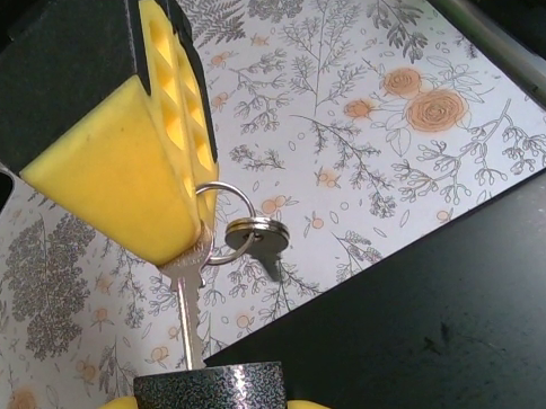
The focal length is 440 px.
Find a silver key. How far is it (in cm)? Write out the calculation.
Location: (270, 233)
Edges: (251, 255), (278, 221)
Size in the image = sqrt((278 - 251)^2 + (255 - 221)^2) = 43 px
True size: about 1.1 cm
Distance = focal length * true size / size in the image = 440 * 1.1 / 43 = 11.3 cm
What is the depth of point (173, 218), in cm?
10.1
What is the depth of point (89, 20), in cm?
9.6
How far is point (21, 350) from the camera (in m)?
0.38
